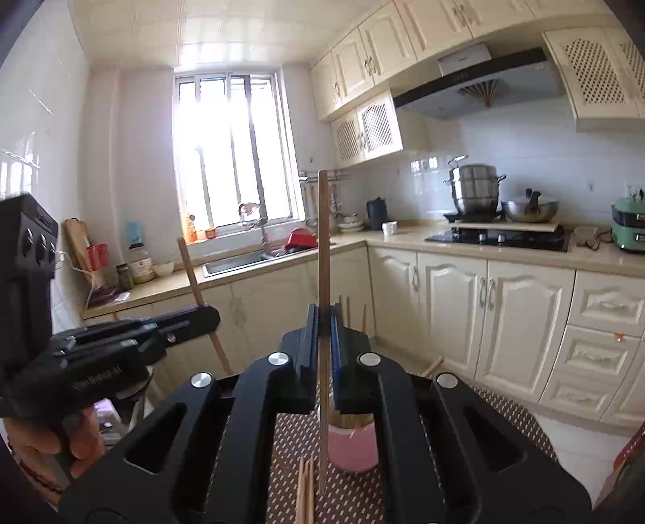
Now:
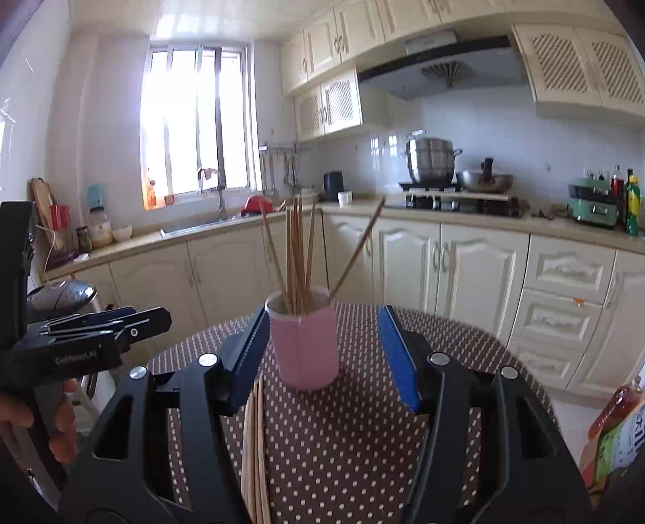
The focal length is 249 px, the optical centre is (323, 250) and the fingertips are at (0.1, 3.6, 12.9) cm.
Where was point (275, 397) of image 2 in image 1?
[325, 478]
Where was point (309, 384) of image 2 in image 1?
[356, 466]
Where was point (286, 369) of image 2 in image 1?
[335, 446]
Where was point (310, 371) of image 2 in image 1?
[357, 453]
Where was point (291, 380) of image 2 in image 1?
[340, 462]
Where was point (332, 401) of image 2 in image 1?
[375, 482]
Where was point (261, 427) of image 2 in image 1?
[312, 505]
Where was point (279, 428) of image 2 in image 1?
[328, 505]
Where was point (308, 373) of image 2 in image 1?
[355, 455]
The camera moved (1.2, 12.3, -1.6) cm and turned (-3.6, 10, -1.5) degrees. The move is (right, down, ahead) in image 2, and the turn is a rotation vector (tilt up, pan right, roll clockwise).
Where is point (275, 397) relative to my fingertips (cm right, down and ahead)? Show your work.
In image 1: (325, 478)
Lens distortion: too large to triangulate
Estimated depth: about 28.6 cm
Right of the camera: about -6.4 cm
Down from the camera: about 19.5 cm
From the fingertips = (right, down, depth) - fingertips = (-6.4, 19.5, 28.6) - (0.1, 3.6, 12.9) = (-6.5, 15.9, 15.7) cm
Between the fingers? no
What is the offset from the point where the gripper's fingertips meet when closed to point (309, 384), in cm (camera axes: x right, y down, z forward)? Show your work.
In image 1: (356, 466)
Lens distortion: too large to triangulate
Estimated depth: about 29.5 cm
Right of the camera: about -1.8 cm
Down from the camera: about 17.6 cm
From the fingertips = (right, down, depth) - fingertips = (-1.8, 17.6, 29.5) - (0.1, 3.6, 12.9) = (-1.9, 14.0, 16.6) cm
Between the fingers? no
